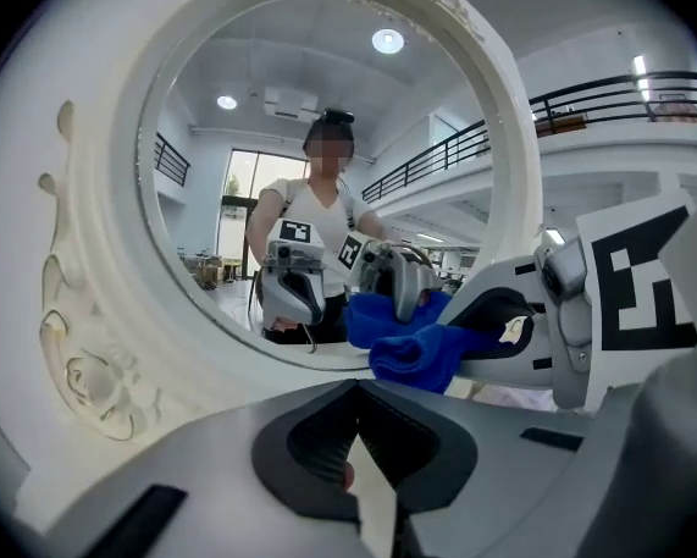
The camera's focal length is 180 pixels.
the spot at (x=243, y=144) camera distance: 5.08 meters.
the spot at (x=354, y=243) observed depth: 0.32 meters.
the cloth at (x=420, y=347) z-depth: 0.11 meters.
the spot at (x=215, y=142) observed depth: 4.74 meters.
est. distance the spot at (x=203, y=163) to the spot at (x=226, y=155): 0.81 meters.
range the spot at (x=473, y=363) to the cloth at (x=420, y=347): 0.05 meters.
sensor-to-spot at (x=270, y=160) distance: 5.67 meters.
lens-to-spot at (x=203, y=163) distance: 4.70 meters.
